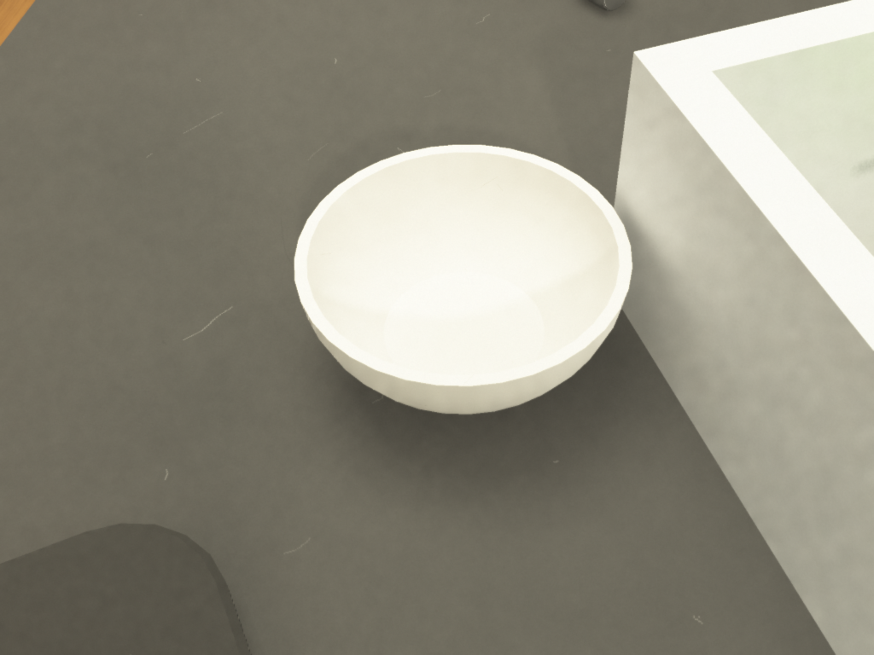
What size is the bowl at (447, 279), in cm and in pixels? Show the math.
Actual size ≈ 7.9 cm
Endpoints: (295, 279), (629, 279)
Size in pixels = 629 − 295 = 334 px
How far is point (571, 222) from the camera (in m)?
0.28
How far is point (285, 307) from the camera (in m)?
0.29
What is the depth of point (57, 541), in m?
0.24
